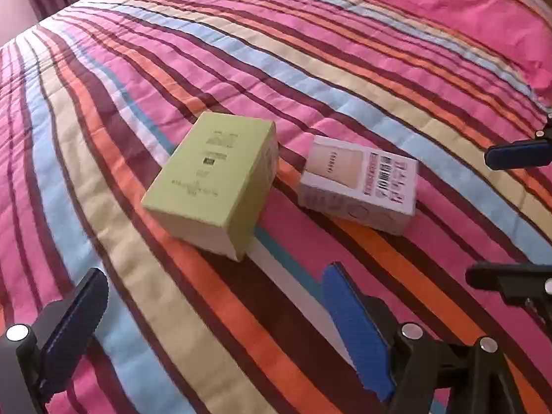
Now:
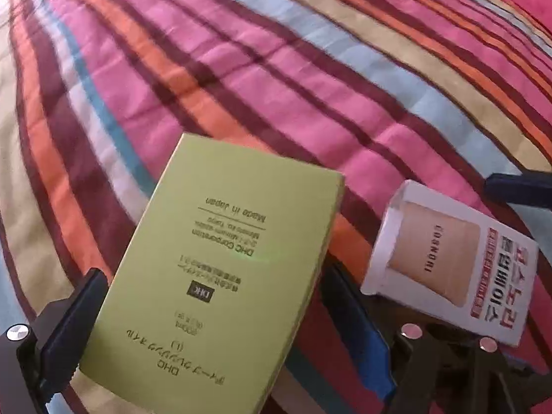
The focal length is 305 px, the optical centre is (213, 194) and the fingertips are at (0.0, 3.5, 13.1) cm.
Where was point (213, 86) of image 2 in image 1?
[215, 107]
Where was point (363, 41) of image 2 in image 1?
[311, 75]
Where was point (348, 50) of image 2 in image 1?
[301, 82]
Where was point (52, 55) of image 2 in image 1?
[102, 89]
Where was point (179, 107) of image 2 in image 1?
[195, 117]
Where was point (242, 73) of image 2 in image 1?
[233, 98]
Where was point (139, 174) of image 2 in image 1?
[171, 150]
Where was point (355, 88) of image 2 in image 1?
[301, 102]
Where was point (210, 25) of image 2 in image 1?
[213, 71]
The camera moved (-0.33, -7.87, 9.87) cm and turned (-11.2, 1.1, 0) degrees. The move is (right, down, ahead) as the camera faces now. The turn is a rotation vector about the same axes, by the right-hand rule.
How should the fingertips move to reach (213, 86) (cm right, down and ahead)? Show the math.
In image 1: (215, 107)
Lens distortion: small
With the camera's turn undone = (215, 107) rotated by (11.2, -1.1, 0) degrees = (209, 38)
Parallax in y = 38 - 86 = -48 px
Pixels from centre = 38 - 194 = -156 px
Depth = (focal length * move down - pixels from centre * move ahead) / parallax = (305 * (-7.87) - (-156) * 9.87) / (-48) = (-2400.35 - (-1539.72)) / (-48) = -860.63 / (-48) = 17.9 cm
Right of the camera: about 0.0 cm
Down from the camera: about -6.6 cm
From the fingertips = (right, down, depth) - fingertips = (0.0, -6.6, 17.9) - (0.0, 3.5, 13.1) = (0.0, -10.1, 4.8) cm
Is that point where the fingertips would close? no
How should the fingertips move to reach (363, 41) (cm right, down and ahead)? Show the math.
In image 1: (311, 75)
Lens distortion: too large to triangulate
Depth: about 17.6 cm
Right of the camera: about 10.5 cm
Down from the camera: about -10.7 cm
From the fingertips = (right, down, depth) - fingertips = (10.5, -10.7, 17.6) - (0.0, 3.5, 13.1) = (10.5, -14.2, 4.5) cm
Is that point where the fingertips would close? no
